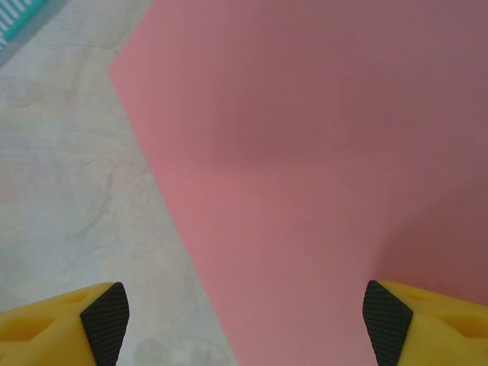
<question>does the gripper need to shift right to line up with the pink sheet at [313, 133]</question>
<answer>Yes</answer>
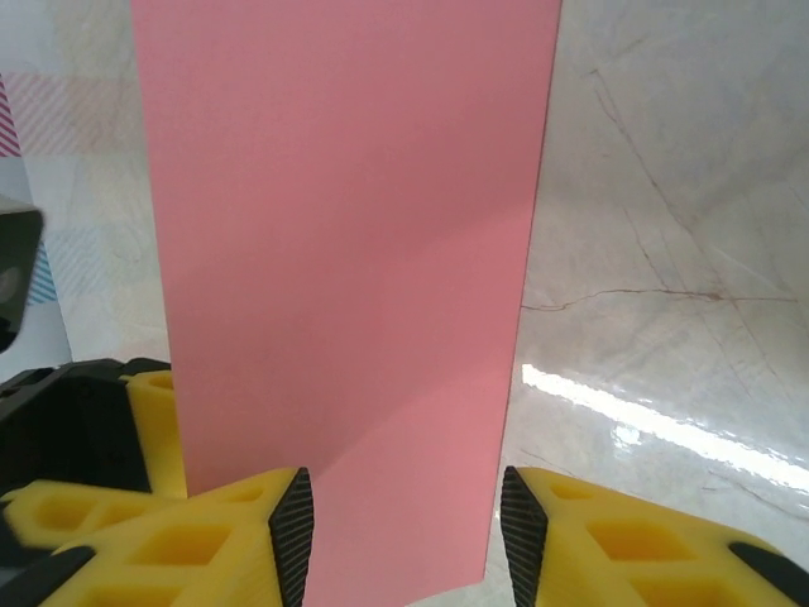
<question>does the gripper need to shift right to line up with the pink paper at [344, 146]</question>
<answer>No</answer>
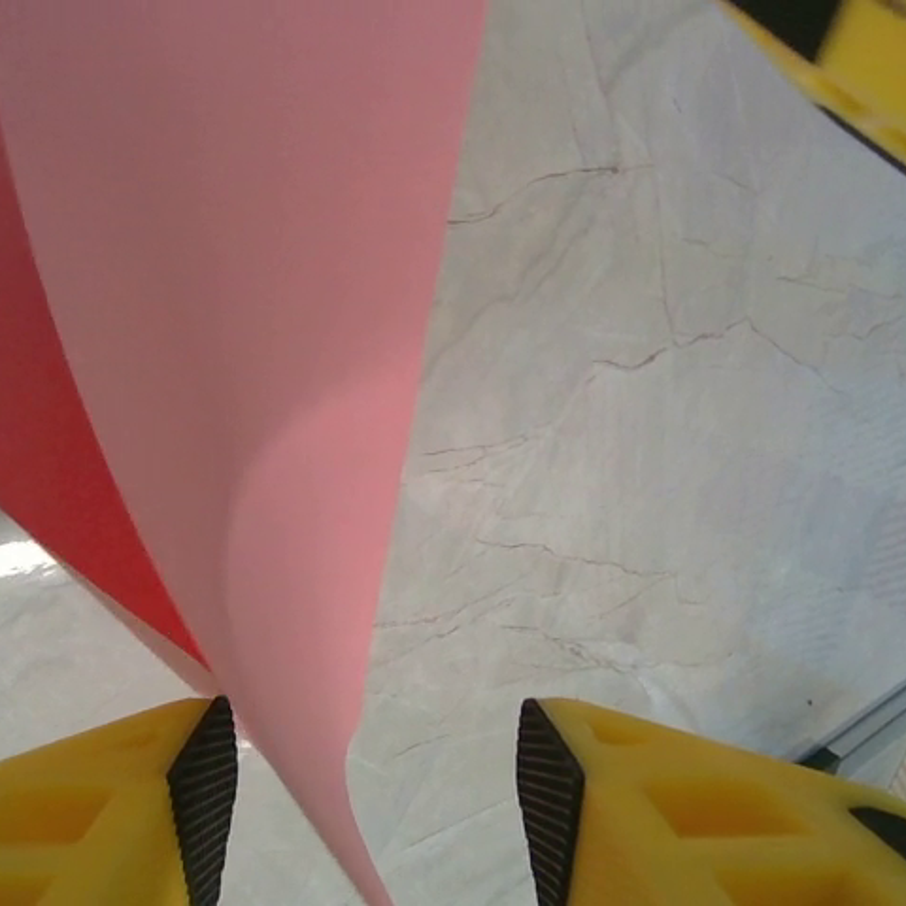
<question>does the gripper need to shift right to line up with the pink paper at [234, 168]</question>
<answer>No</answer>
